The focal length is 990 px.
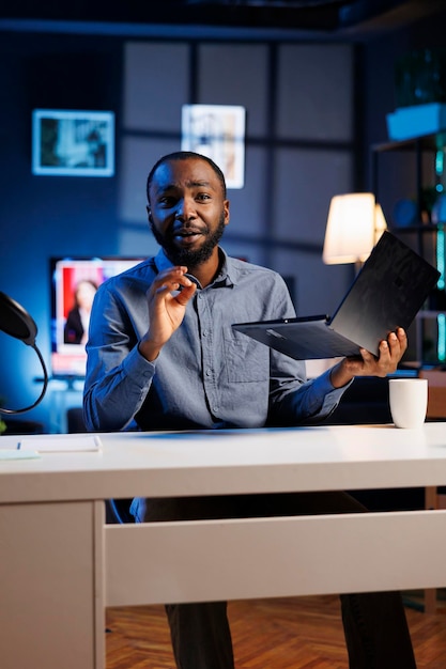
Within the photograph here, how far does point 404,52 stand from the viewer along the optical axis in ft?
21.2

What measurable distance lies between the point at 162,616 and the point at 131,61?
4436 millimetres

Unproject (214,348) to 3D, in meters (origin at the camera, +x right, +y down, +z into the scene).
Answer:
(-0.02, 0.03, 2.07)

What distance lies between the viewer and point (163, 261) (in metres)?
2.13

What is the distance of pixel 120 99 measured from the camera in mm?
6578

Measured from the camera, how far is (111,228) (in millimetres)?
6555

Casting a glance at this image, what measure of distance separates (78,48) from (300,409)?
505 centimetres

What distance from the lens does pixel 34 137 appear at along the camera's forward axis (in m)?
6.45

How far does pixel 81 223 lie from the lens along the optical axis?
6516mm

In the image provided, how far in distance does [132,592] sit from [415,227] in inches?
168

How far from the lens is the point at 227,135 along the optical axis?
6.71m

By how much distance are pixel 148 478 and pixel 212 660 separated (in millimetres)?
501

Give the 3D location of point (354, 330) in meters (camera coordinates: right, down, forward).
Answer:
(0.23, -0.01, 1.71)

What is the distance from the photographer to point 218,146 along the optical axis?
6.71 meters

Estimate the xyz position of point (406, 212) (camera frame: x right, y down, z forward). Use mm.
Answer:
(1012, -674, 5422)

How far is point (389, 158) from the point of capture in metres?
6.52

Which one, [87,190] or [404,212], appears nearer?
[404,212]

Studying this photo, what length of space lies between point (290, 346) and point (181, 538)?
0.62 meters

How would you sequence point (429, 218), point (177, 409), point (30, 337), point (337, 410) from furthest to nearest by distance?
point (429, 218), point (337, 410), point (177, 409), point (30, 337)

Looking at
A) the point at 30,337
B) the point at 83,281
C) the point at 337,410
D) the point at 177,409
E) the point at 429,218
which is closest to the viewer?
the point at 30,337

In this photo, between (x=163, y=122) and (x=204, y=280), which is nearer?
(x=204, y=280)

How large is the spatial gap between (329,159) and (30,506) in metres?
5.87
